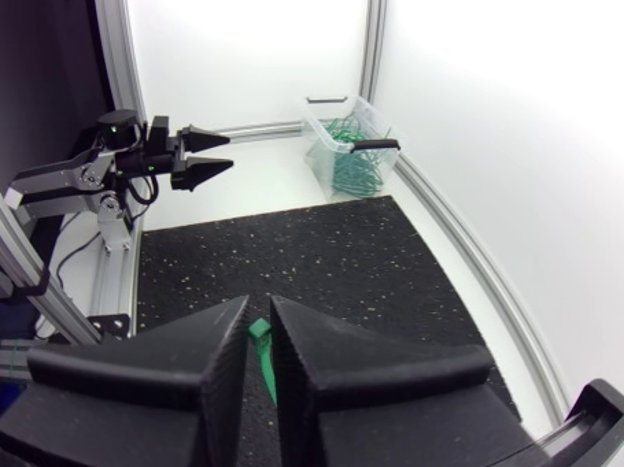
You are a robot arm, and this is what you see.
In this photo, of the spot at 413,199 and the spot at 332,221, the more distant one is the spot at 413,199.
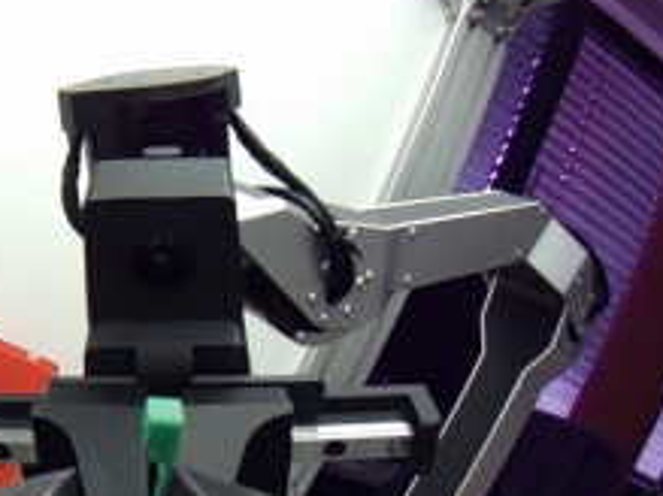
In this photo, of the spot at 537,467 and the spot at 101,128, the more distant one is the spot at 537,467.
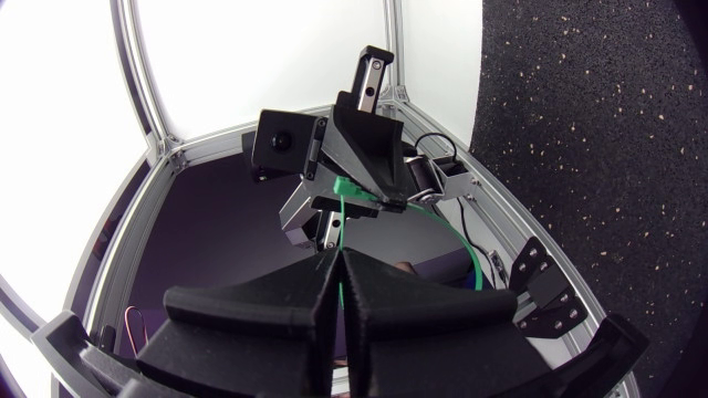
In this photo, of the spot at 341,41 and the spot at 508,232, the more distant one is the spot at 341,41.
